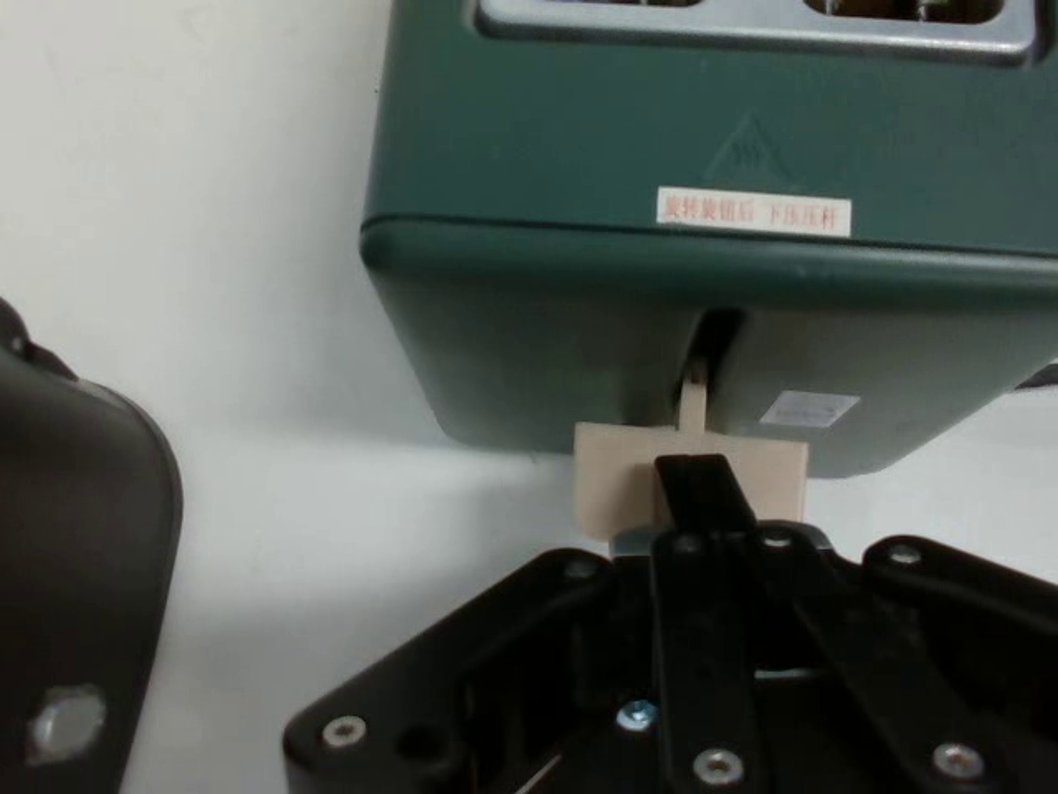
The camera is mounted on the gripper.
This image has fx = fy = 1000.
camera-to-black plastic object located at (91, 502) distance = 25 cm
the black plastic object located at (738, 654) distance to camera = 11 cm
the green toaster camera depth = 16 cm
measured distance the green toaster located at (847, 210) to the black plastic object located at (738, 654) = 8 cm
